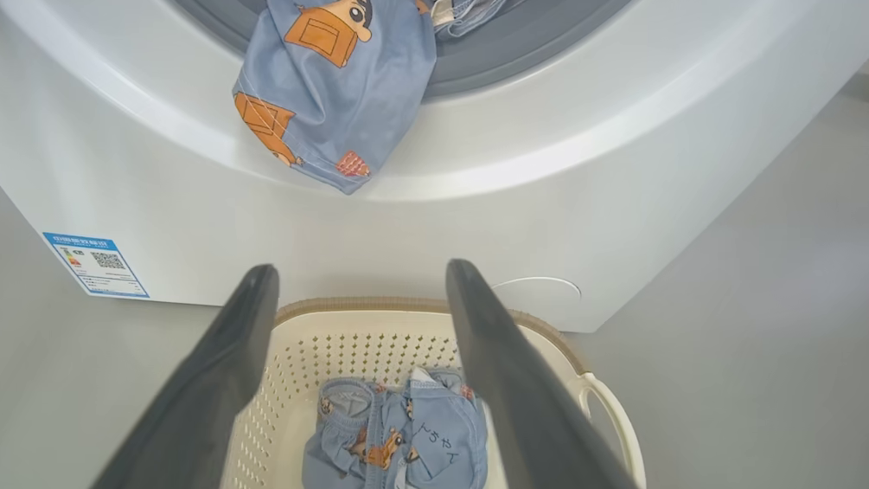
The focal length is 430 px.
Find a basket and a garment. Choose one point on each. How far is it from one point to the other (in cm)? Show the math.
Basket: pixel (361, 338), depth ≈ 38.6 cm
Garment: pixel (396, 447), depth ≈ 36.8 cm
Difference in the image plane ≈ 9.3 cm
Depth difference = 38.6 − 36.8 = 1.8 cm
Straight-line distance = √(difference in the image plane² + depth difference²) = √(9.3² + 1.8²) = 9.5 cm
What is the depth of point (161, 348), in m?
0.443
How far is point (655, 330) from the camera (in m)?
0.506
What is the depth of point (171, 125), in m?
0.285
